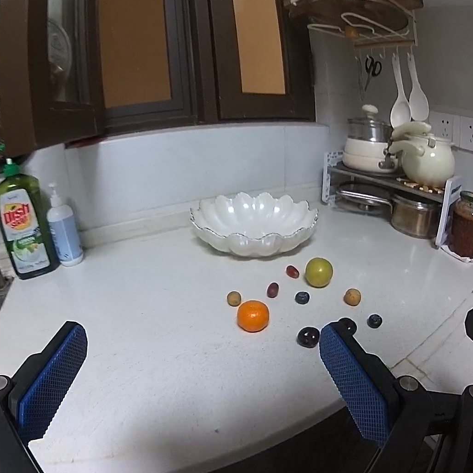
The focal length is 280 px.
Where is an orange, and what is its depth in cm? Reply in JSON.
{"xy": [253, 315], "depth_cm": 36.5}
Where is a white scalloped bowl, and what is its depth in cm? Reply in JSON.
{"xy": [261, 220], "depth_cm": 70.4}
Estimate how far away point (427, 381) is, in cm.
23.4
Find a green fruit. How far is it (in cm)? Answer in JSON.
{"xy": [319, 272], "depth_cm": 43.4}
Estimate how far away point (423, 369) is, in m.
0.25
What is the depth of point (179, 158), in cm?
68.4
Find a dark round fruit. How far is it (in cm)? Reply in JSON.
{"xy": [309, 336], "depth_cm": 32.9}
